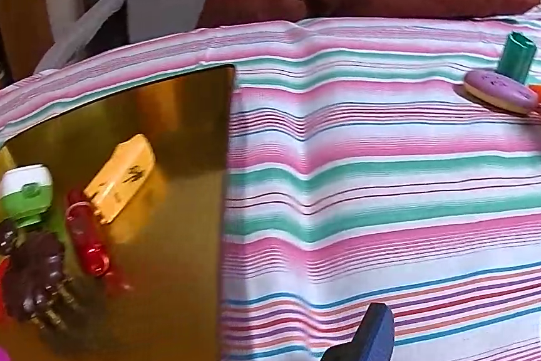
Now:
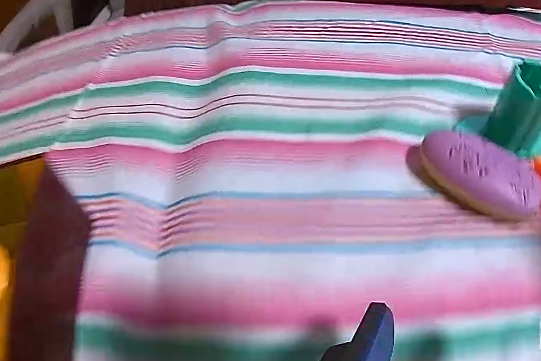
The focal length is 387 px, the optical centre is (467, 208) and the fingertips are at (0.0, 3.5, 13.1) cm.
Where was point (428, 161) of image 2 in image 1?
[468, 85]
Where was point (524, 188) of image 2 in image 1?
[526, 94]
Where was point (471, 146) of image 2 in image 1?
[493, 75]
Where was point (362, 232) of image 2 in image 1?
[440, 117]
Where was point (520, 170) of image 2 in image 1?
[522, 86]
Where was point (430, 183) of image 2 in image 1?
[471, 97]
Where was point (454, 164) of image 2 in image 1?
[486, 83]
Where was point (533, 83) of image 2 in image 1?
[521, 41]
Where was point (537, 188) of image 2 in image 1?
[533, 96]
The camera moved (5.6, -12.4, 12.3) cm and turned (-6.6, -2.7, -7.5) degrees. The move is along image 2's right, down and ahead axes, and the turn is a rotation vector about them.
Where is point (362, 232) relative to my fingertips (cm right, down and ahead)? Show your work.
Same point in image 1: (440, 117)
Lens distortion: small
Without the rotation = (440, 117) rotated by (6.6, 2.7, 7.5) degrees = (473, 67)
Parallax in y = 67 - 232 = -165 px
Pixels from centre = 67 - 208 = -141 px
Depth = (focal length * move down - pixels from centre * move ahead) / parallax = (387 * (-12.4) - (-141) * 12.3) / (-165) = (-4798.8 - (-1734.3)) / (-165) = -3064.5 / (-165) = 18.6 cm
Right of the camera ≈ -5.2 cm
Down from the camera ≈ 1.2 cm
From the fingertips = (right, down, depth) - fingertips = (-5.2, 1.2, 18.6) - (0.0, 3.5, 13.1) = (-5.2, -2.3, 5.5) cm
Between the fingers? no
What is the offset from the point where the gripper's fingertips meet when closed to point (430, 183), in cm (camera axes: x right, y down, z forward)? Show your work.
Same point in image 1: (471, 97)
Lens distortion: small
Without the rotation = (471, 97) rotated by (6.6, 2.7, 7.5) degrees = (508, 49)
Parallax in y = 49 - 183 = -134 px
Pixels from centre = 49 - 208 = -159 px
Depth = (focal length * move down - pixels from centre * move ahead) / parallax = (387 * (-12.4) - (-159) * 12.3) / (-134) = (-4798.8 - (-1955.7)) / (-134) = -2843.1 / (-134) = 21.2 cm
Right of the camera = (x - centre x) * depth / focal length = (430 - 467) * 21.2 / 387 = -2.0 cm
Down from the camera = (y - centre y) * depth / focal length = (183 - 208) * 21.2 / 387 = -1.4 cm
From the fingertips = (right, down, depth) - fingertips = (-2.0, -1.4, 21.2) - (0.0, 3.5, 13.1) = (-2.0, -4.9, 8.1) cm
Between the fingers? no
